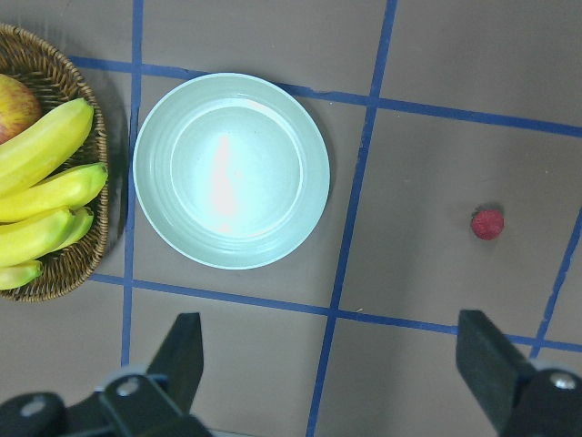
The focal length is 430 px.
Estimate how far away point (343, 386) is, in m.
0.517
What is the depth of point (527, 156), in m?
0.430
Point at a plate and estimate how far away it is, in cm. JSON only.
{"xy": [231, 163], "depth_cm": 44.0}
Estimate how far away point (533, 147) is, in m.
0.428
